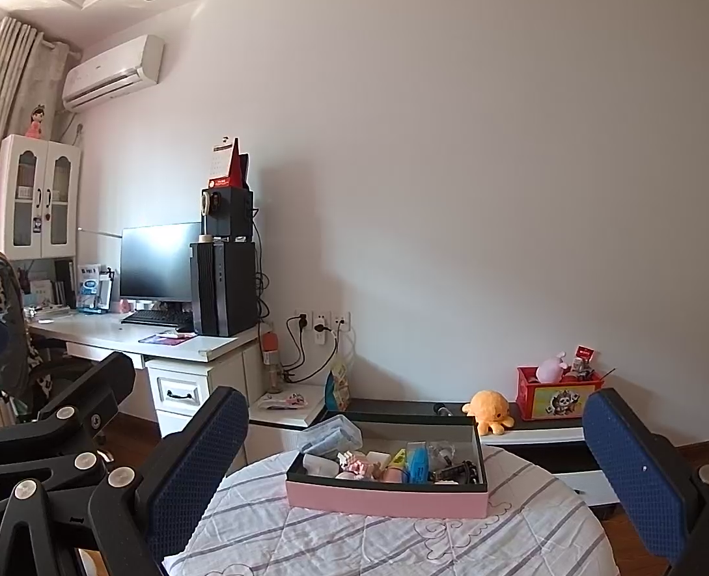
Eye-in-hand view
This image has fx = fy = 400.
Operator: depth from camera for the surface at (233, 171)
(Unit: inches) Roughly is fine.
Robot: Around 61 inches.
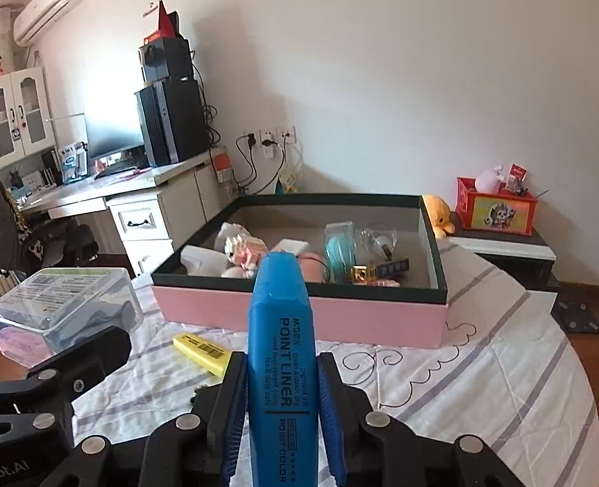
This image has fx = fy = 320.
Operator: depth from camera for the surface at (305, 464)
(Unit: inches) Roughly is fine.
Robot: Around 3 inches.
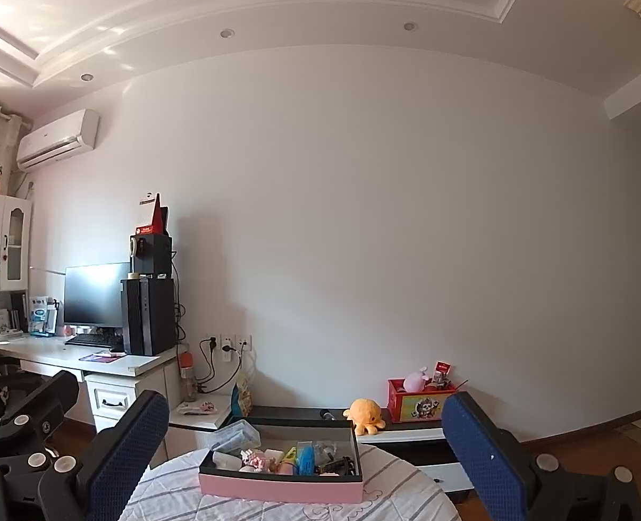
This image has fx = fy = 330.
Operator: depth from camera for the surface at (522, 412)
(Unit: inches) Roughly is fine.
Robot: Around 62 inches.
